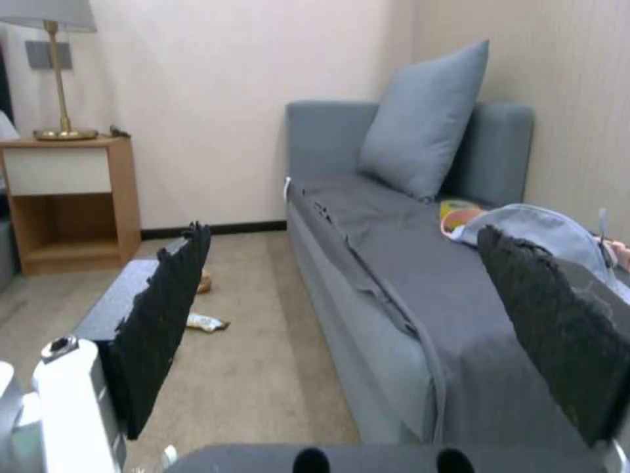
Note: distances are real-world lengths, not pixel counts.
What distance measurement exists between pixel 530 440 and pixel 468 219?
19.10 inches

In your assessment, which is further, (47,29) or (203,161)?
(203,161)

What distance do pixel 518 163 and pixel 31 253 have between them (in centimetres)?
204.3

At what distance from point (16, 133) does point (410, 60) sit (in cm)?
209.5

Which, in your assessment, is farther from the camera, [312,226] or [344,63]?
[344,63]

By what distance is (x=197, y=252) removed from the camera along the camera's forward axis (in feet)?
0.328

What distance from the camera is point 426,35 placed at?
180.1 centimetres

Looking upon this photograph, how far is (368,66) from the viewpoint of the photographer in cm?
189.2

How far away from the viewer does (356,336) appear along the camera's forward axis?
2.265 ft

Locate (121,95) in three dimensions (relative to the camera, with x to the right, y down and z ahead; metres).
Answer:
(-1.009, -0.553, 1.635)

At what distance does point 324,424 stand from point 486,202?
876 mm

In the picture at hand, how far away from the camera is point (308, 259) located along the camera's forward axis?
1180mm

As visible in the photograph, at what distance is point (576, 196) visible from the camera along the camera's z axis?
1036 millimetres

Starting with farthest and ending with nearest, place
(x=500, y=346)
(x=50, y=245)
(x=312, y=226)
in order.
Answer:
1. (x=50, y=245)
2. (x=312, y=226)
3. (x=500, y=346)

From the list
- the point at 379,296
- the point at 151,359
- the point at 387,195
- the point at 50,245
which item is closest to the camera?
the point at 151,359

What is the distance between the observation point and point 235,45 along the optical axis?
5.597ft

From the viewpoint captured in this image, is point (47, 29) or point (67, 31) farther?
point (67, 31)

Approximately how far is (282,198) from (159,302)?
1883 millimetres

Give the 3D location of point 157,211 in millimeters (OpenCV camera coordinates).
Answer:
(-894, -112, 1784)

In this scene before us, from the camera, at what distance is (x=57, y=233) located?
1.585 metres

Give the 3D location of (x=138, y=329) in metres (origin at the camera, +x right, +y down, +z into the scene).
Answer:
(-0.040, 0.015, 0.071)

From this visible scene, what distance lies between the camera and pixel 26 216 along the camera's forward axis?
4.558 feet

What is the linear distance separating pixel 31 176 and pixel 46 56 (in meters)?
0.516
